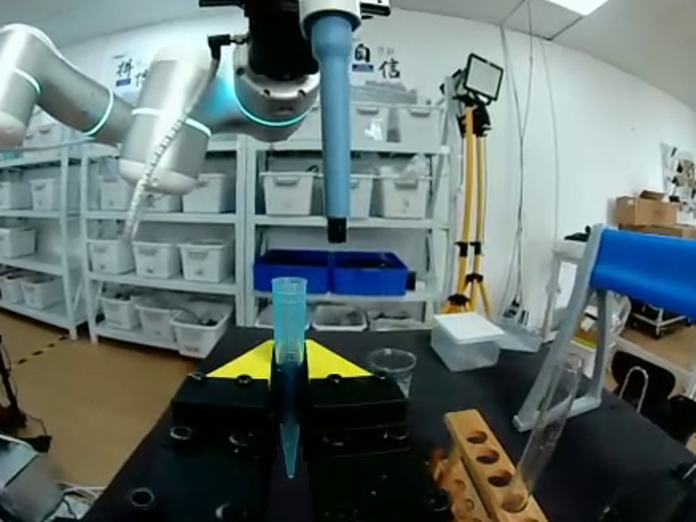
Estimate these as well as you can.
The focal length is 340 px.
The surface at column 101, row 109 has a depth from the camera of 0.43 m.
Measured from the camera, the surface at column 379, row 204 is 1.84 m away.
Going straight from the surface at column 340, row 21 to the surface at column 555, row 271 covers 2.77 m.
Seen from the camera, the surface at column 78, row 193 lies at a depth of 1.85 m.
